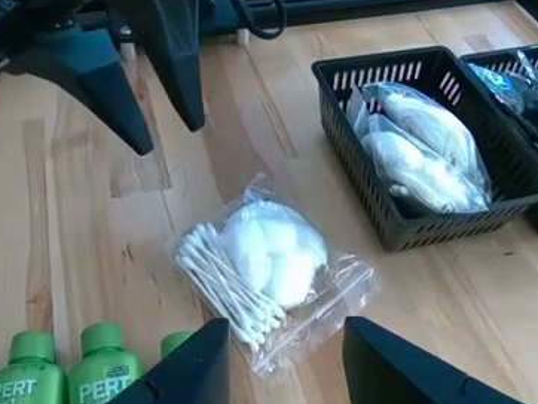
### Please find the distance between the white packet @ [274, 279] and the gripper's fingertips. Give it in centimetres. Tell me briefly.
Something like 18.0cm.

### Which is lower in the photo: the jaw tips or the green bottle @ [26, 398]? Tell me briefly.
The green bottle @ [26, 398] is lower in the photo.

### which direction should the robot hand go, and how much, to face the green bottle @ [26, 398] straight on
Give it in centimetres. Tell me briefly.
I'd say 12.0cm to the left and 9.4cm down.

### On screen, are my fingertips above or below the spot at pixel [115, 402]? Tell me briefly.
In the picture, the fingertips are above the spot at pixel [115, 402].

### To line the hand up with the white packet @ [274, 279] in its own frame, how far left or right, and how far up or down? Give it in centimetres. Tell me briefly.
Shift 0.4cm to the right and 6.2cm down.

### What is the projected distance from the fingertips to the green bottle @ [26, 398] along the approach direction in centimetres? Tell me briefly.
Around 9.8cm to go.

